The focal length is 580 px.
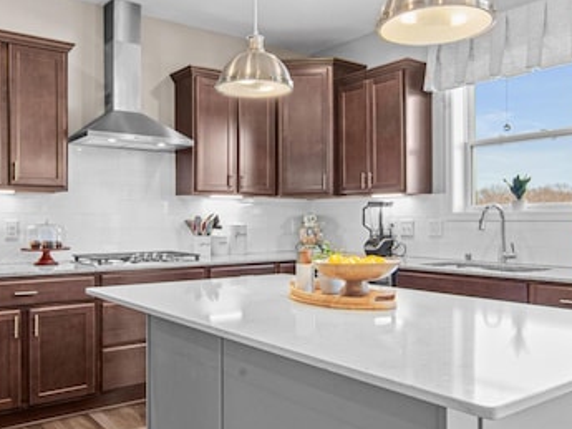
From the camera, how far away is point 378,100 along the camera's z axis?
454 centimetres

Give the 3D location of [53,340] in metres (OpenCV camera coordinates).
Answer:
(-1.40, 0.76, 3.44)

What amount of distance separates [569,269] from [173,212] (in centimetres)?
284

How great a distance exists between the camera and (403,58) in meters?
4.46

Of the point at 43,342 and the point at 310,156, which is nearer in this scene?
the point at 43,342

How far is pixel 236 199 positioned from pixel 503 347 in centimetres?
370

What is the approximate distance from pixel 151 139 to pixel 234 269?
3.60ft

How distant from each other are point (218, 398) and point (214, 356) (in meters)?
0.14

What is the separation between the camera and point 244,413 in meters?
1.88

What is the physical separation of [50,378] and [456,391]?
298cm

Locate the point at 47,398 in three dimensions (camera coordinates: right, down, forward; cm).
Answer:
(-142, 109, 340)

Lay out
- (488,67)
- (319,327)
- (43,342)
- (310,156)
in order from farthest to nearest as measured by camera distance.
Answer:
(310,156)
(488,67)
(43,342)
(319,327)

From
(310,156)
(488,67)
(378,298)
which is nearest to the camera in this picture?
(378,298)

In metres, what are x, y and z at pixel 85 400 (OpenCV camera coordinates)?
(-1.26, 1.16, 3.60)

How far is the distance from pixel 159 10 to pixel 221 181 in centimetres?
139

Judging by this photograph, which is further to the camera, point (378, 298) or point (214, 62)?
point (214, 62)

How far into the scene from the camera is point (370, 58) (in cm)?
500

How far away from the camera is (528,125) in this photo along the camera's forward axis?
13.2 feet

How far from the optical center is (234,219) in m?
5.00

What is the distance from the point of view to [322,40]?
5253 millimetres

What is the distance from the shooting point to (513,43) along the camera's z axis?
3.94 meters

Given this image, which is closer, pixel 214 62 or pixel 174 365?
pixel 174 365

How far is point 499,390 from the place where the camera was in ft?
3.58
